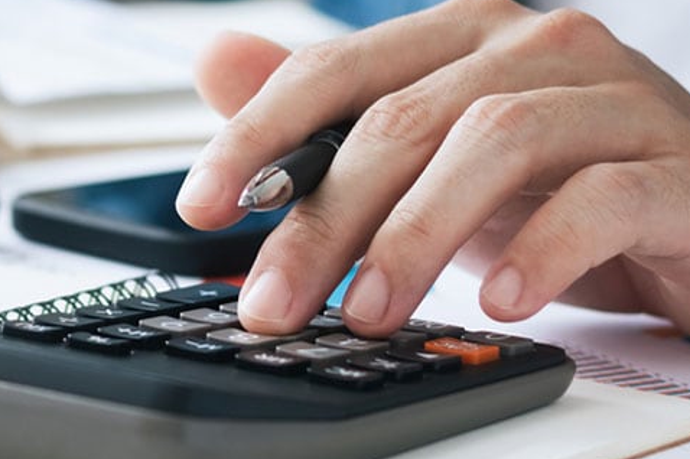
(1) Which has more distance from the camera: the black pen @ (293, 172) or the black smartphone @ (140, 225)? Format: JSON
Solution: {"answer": "black smartphone"}
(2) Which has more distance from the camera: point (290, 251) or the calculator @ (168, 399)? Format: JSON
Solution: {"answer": "point (290, 251)"}
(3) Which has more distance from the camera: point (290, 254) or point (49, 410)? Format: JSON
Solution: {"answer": "point (290, 254)"}
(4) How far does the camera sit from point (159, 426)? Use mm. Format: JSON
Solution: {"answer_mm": 512}
